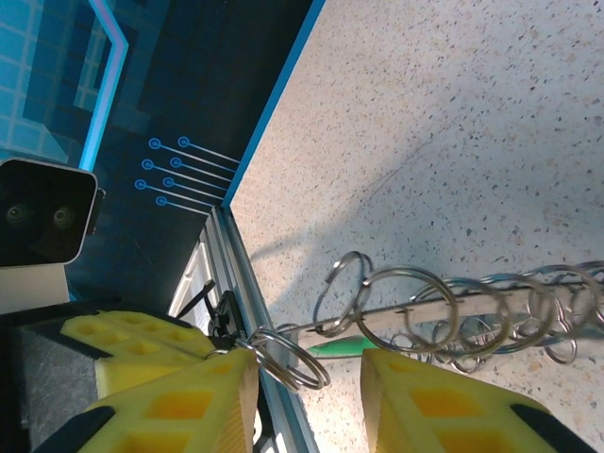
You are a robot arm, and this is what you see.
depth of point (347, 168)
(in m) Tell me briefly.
Along the camera's viewing axis, point (347, 168) is 0.33 meters out.

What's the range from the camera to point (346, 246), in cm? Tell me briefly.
From the viewpoint of this photo, point (346, 246) is 31 centimeters away.

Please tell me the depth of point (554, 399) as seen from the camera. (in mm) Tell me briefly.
Point (554, 399) appears at a camera distance of 158 millimeters.

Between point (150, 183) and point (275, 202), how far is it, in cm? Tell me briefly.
The 3D distance between point (275, 202) and point (150, 183) comes to 26 centimeters.

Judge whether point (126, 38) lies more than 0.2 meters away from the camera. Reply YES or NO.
YES.

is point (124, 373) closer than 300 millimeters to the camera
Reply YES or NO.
YES.

